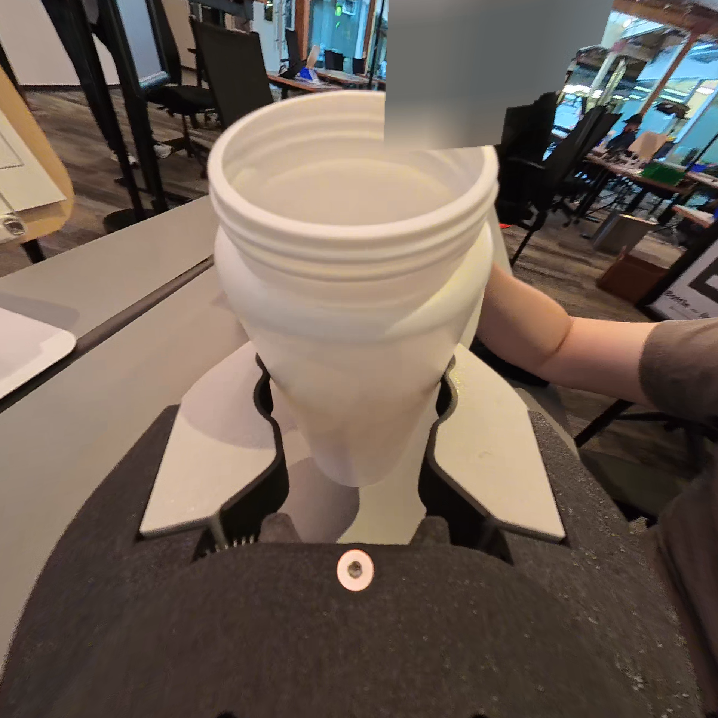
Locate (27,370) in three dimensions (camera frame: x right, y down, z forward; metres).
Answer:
(-0.325, 0.011, 0.295)

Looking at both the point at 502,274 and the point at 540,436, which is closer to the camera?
the point at 540,436

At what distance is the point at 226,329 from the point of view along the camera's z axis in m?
0.398

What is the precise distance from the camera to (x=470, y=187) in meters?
0.072

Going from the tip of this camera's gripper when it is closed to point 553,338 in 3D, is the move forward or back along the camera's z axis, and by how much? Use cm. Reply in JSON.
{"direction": "forward", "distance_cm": 26.3}

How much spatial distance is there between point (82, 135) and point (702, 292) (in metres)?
4.365

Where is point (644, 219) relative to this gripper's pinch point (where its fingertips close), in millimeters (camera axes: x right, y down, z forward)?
(3176, -1541, 3205)

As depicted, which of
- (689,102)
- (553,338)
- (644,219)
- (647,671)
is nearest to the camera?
(647,671)

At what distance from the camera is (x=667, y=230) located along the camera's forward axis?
4.575m

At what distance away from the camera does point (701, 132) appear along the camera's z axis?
177.83 inches

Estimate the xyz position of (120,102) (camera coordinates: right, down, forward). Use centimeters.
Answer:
(-295.6, -318.8, 374.1)

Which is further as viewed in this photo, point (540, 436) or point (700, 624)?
point (700, 624)

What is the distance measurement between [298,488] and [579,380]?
0.382 m

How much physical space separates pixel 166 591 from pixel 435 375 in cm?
7.8

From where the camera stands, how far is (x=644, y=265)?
2515mm

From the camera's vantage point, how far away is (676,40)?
4576 mm

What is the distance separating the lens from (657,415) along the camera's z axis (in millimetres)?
1465

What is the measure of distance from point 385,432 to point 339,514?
0.189 m

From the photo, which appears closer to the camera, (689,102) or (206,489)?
(206,489)

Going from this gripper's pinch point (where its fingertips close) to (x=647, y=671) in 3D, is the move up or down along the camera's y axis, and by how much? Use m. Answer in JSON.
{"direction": "down", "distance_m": 0.052}

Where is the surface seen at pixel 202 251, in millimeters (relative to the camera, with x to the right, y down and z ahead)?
(-269, -184, 517)

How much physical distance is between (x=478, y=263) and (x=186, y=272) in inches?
19.96

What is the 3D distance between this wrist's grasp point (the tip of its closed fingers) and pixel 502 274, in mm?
327

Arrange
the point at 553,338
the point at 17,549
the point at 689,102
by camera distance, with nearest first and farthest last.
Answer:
the point at 17,549
the point at 553,338
the point at 689,102

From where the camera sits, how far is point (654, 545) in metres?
0.357

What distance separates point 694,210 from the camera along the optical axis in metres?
2.414

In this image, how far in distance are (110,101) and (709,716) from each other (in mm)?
2343
